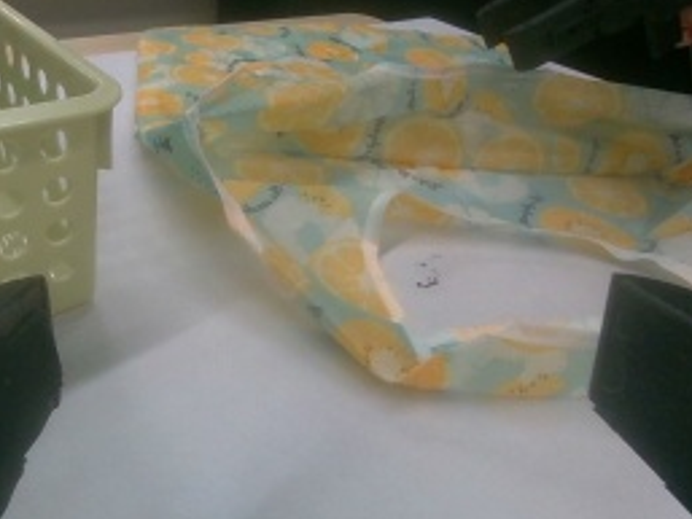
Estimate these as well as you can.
between the basket wall at 6,168 and pixel 90,337 which is further from camera
Answer:
pixel 90,337
between pixel 216,213 and pixel 426,141 which is further from camera
Answer:
pixel 426,141
between pixel 181,310 and pixel 386,98 which is further from camera
Answer:
pixel 386,98
between pixel 141,501 and pixel 407,243 which is further from camera
Answer:
pixel 407,243
How far would I have to move to get from pixel 181,310 to the basket wall at 6,168 in a straight line? Answer in centimetres. Leave out the unit.
Answer:
8.6
Measure the straight-line distance from pixel 216,213 to pixel 90,337. Answer in centimetres. Leave out the unit.
Answer:
9.8
